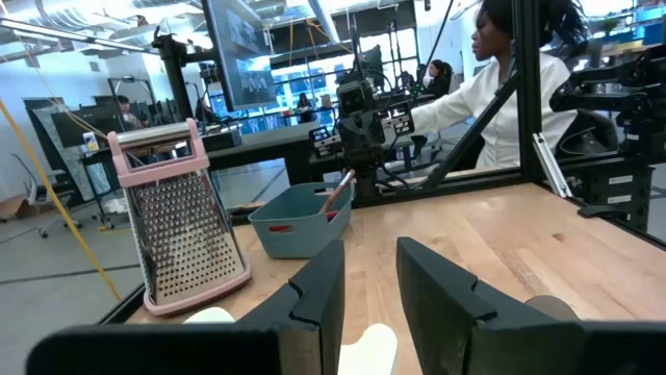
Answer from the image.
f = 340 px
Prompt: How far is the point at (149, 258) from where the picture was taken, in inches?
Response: Approx. 17.7 inches.

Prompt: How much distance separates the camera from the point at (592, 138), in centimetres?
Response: Approx. 81.4 centimetres.

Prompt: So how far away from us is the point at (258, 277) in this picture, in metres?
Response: Approx. 0.538 metres.

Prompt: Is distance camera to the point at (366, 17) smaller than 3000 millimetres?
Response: No.

